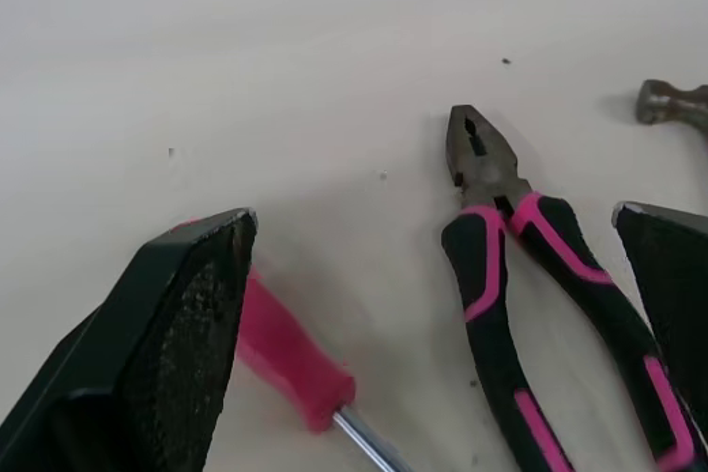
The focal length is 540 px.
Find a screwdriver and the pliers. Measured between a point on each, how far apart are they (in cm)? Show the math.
Screwdriver: pixel (312, 381), depth ≈ 14.1 cm
Pliers: pixel (500, 203), depth ≈ 18.4 cm
Offset in the image plane ≈ 7.3 cm
Depth offset = 18.4 - 14.1 = 4.3 cm
Straight-line distance = √(offset in the image plane² + depth offset²) = √(7.3² + 4.3²) = 8.5 cm
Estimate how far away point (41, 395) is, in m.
0.057
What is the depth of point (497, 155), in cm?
19.5
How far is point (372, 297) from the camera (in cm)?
17.6
